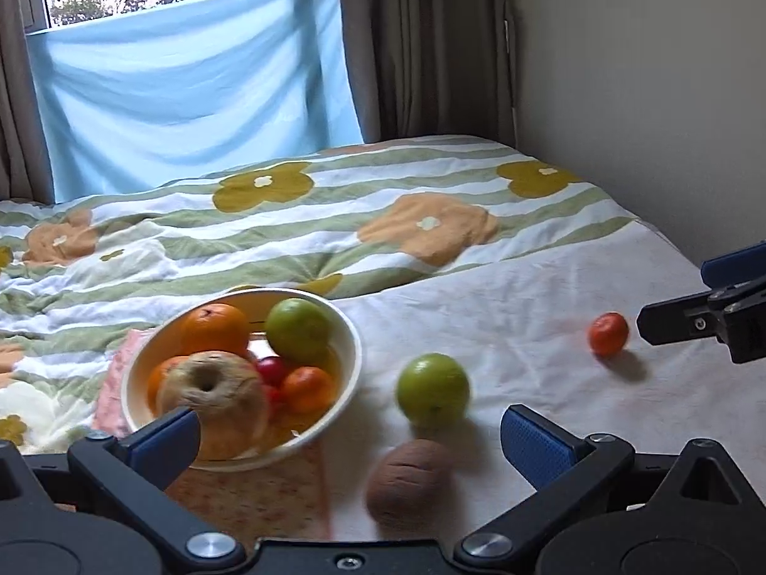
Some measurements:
Q1. A scanner reads this picture one horizontal line at a time, beginning with the top line. Which of the green apple or the brown fruit at pixel (x=408, y=482) does it reach first?
A1. the green apple

Q2. If this photo were mirrored by mistake, on which side of the green apple would the tangerine at pixel (x=607, y=334) appear, left or right?
A2. left

Q3. If the image is read out row by row starting from the top, is the brown fruit at pixel (x=408, y=482) reached after the green apple?
A3. yes

Q4. Suppose the camera faces due south. Is the green apple on the west or east side of the tangerine at pixel (x=607, y=334)?
A4. east

